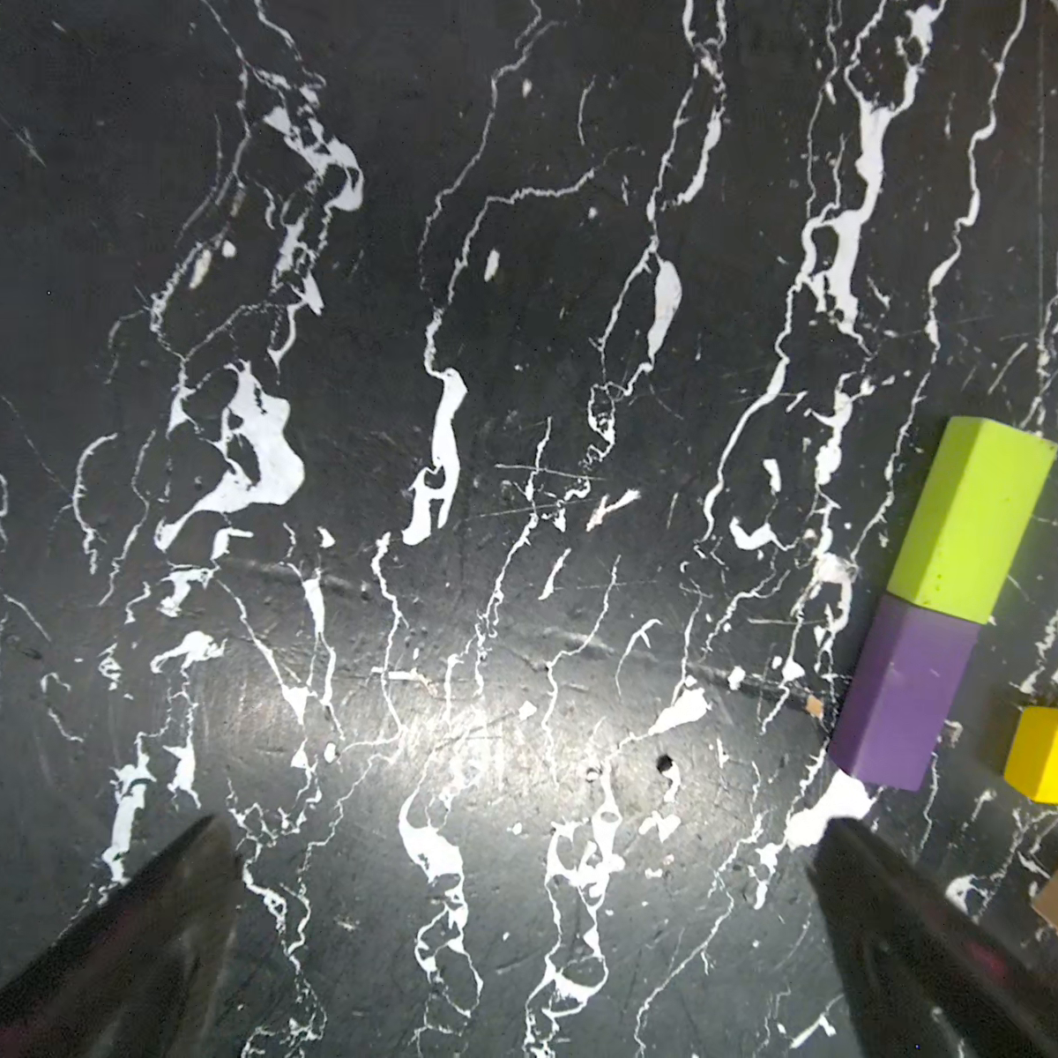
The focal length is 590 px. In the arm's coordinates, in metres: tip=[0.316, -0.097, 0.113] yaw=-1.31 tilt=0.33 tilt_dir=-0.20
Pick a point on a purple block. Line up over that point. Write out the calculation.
Purple block: at (903, 695)
Where the gripper would land: (491, 624)
Error right in the picture ≈ 0.140 m
Error up in the picture ≈ -0.026 m
Picture right, in the arm's axes = (cos(yaw), sin(yaw)) = (cos(-1.31), sin(-1.31)) = (0.258, -0.966)
Picture up, in the arm's axes = (-sin(yaw), cos(yaw)) = (0.966, 0.258)
Move = error right × picture right + error up × picture up = 0.140 × (0.258, -0.966) + (-0.026) × (0.966, 0.258) = (0.011, -0.142) m
Target = tip + move = (0.316, -0.097) + (0.011, -0.142) = (0.327, -0.239) m
Distance to move = √(0.011² + (-0.142)²) = 0.142 m
Lined up already (within 0.02 m)? 0.142 ≥ 0.02, so no
